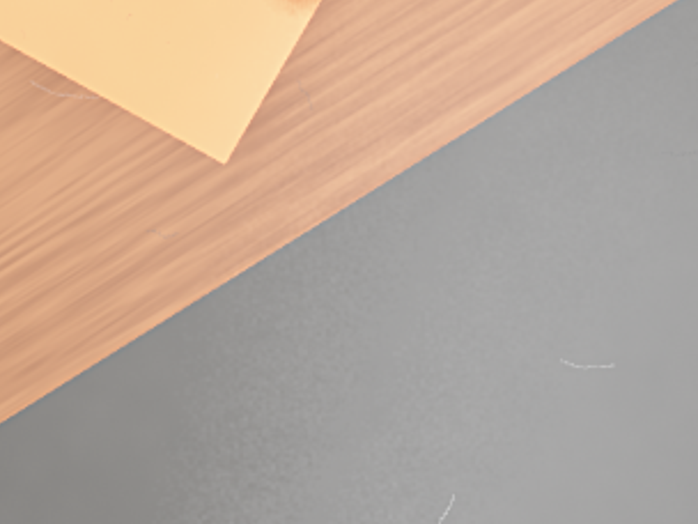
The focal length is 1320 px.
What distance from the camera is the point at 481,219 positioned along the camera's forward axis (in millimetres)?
343

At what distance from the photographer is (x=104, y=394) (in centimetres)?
35.7

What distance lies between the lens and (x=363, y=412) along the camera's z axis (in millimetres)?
361

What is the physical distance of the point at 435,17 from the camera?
324mm

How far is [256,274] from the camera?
347 millimetres

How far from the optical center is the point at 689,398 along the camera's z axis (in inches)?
14.30
